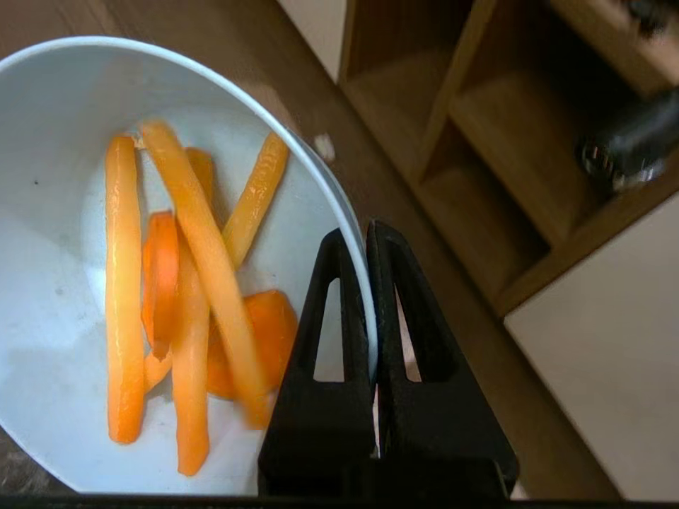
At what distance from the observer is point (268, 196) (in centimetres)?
13.0

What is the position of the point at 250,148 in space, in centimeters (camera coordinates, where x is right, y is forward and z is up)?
(-2.6, 13.4, 3.1)

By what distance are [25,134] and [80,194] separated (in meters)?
0.03

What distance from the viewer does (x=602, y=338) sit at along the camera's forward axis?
38.4 cm

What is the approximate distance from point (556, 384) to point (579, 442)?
14.7 cm

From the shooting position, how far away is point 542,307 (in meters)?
0.44

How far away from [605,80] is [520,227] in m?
0.17

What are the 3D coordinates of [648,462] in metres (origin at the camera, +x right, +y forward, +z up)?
(0.268, 0.399, -0.181)

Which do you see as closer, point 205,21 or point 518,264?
point 518,264

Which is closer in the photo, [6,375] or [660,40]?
[6,375]

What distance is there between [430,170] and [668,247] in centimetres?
27.8

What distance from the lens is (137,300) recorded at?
0.422 ft

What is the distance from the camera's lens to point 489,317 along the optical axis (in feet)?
2.04

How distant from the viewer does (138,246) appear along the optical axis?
129 mm

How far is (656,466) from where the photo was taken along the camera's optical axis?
39.3cm

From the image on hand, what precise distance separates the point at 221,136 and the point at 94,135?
0.04 m

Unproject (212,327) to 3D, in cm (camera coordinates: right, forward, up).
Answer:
(-3.6, 12.8, -2.1)

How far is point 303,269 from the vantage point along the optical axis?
0.14 meters

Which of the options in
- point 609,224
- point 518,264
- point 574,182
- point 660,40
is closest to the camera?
point 660,40

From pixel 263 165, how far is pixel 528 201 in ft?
1.03

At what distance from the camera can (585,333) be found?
1.310 feet

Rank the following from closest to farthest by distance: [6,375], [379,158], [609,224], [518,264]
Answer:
[6,375] < [609,224] < [518,264] < [379,158]

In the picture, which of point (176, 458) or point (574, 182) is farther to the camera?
point (574, 182)
